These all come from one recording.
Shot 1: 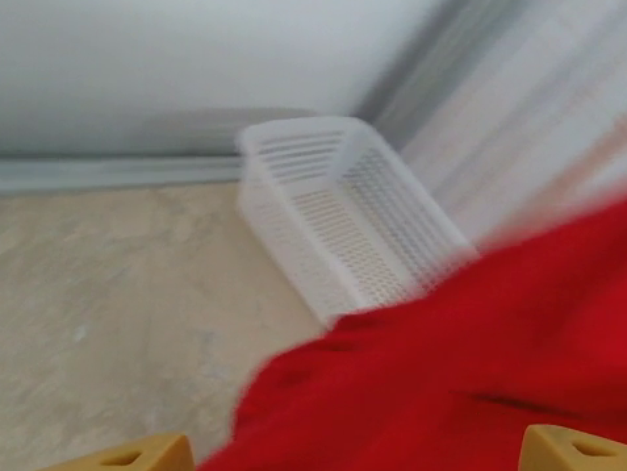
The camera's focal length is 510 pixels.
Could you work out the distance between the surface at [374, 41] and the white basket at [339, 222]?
Approx. 0.270 m
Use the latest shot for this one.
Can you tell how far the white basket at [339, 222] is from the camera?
Approx. 0.751 m
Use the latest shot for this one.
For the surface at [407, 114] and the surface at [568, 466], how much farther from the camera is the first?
Approx. 0.756 m
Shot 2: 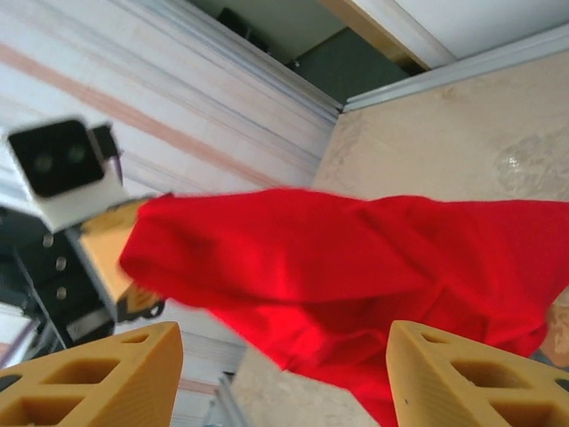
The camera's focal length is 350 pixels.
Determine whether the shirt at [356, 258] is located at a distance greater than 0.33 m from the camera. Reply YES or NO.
NO
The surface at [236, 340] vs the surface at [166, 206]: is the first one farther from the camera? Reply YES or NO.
YES
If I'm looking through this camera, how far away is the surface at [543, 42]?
Approx. 0.466 m
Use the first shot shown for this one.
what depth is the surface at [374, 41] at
Approx. 0.764 m
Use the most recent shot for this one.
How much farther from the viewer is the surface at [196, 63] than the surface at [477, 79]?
Approx. 0.241 m
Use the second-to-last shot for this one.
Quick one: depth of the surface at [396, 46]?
Approx. 0.802 m
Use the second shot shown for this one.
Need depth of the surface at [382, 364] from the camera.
Approx. 0.150 m
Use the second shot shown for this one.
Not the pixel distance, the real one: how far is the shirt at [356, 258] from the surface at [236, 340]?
Approx. 0.798 m
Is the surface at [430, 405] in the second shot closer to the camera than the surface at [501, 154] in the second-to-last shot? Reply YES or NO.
YES
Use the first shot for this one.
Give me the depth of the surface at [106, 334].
Approx. 0.468 m
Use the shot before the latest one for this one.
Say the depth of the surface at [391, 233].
Approx. 0.756 m
